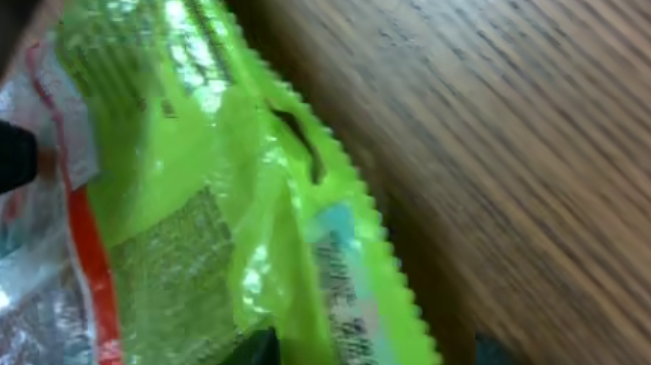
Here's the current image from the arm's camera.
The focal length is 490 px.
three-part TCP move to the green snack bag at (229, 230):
0.032 metres to the left, 0.015 metres up, 0.021 metres forward.
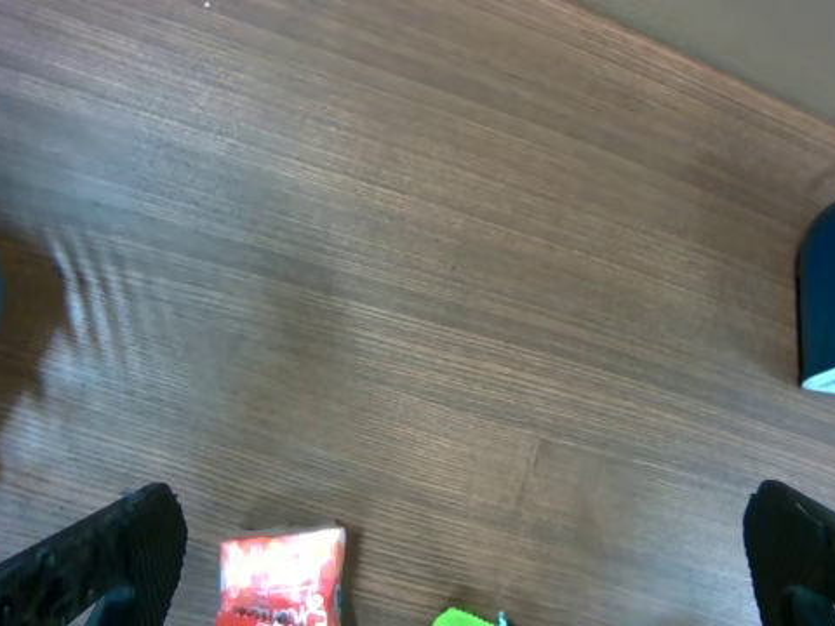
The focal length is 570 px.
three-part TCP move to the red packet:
0.077 metres to the left, 0.128 metres down, 0.095 metres forward.
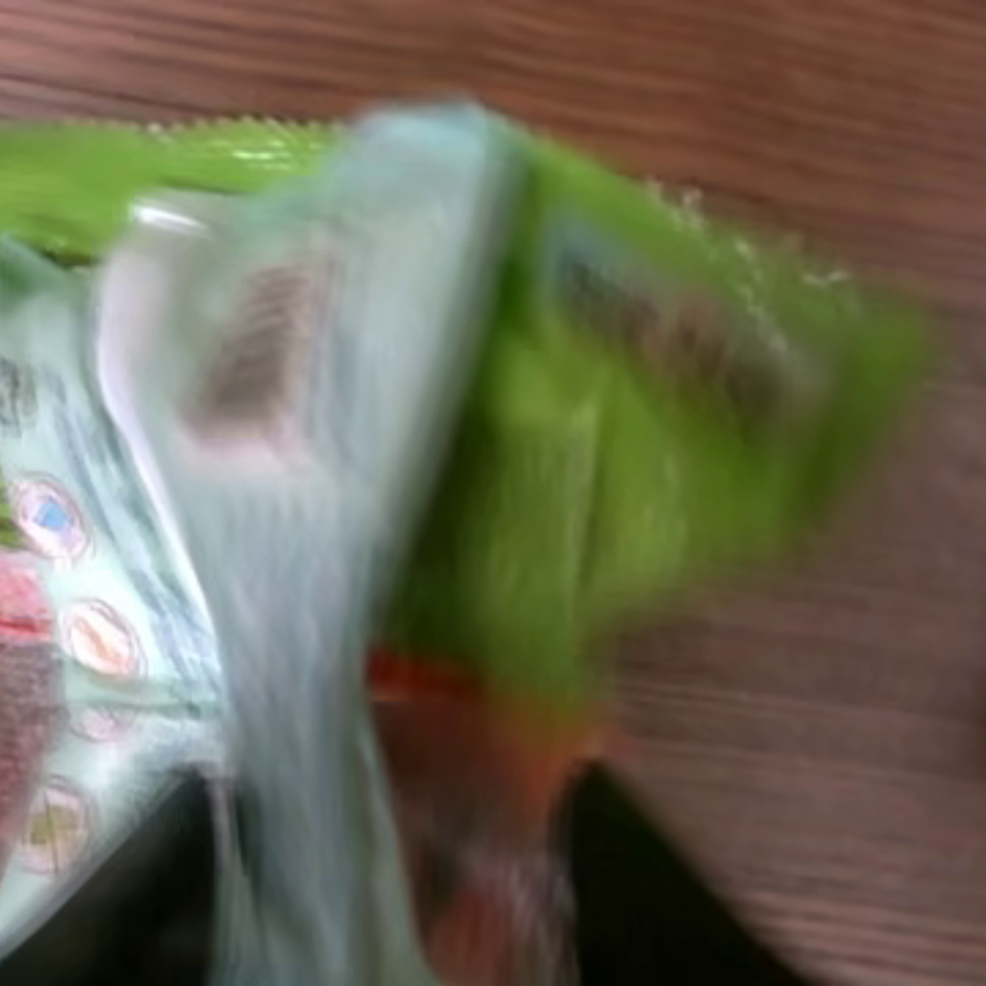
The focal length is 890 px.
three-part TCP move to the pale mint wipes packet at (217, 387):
0.025 metres to the left, 0.030 metres up, 0.051 metres forward.
